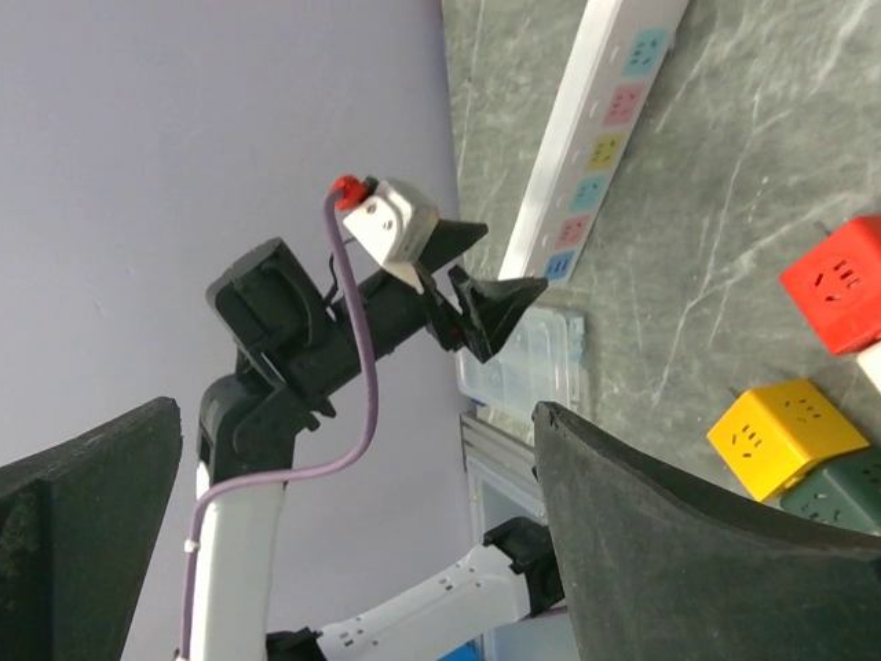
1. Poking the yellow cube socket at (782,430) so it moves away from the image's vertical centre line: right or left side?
left
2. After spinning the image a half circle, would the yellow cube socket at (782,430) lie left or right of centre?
left
